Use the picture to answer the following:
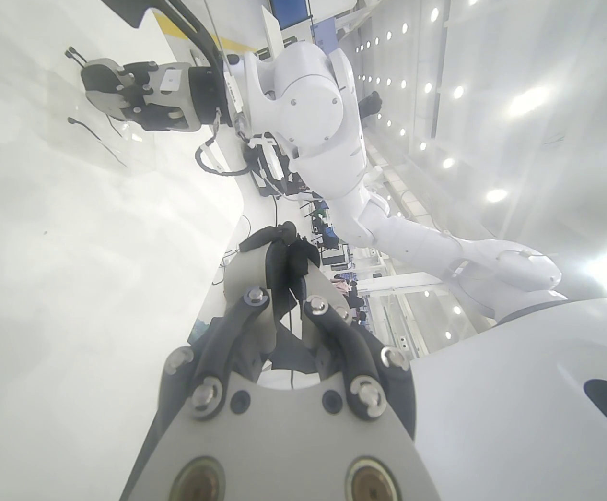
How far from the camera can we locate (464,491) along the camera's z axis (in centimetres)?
21.0

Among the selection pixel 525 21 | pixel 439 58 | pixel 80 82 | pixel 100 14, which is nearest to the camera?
pixel 80 82

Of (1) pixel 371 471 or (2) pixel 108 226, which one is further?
(2) pixel 108 226

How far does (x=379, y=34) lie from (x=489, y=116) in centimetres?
374.3

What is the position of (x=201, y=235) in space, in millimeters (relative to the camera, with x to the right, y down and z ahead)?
(-212, -30, 427)

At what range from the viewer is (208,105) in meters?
0.236

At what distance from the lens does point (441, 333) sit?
4.354 meters

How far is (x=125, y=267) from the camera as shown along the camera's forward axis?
26.6 cm

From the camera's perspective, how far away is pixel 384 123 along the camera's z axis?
5980 millimetres

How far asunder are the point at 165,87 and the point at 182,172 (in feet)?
0.667

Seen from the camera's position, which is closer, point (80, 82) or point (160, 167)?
point (80, 82)

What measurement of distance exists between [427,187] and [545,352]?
18.928 ft

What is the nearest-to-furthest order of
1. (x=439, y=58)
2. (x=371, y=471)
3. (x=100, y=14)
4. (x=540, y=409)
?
(x=371, y=471) → (x=540, y=409) → (x=100, y=14) → (x=439, y=58)

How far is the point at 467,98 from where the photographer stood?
4.076 meters

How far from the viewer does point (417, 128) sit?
5327 mm

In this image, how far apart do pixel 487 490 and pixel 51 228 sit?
0.483m

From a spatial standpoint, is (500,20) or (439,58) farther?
(439,58)

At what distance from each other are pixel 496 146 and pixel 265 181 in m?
4.044

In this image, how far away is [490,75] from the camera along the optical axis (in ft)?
12.003

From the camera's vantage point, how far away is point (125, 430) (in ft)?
0.765

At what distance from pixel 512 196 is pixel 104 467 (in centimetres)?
519.8

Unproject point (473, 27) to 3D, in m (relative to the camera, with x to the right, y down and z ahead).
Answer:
(2.836, -3.743, 3.733)

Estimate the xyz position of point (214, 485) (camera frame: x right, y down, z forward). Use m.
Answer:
(-0.019, 0.050, 0.045)
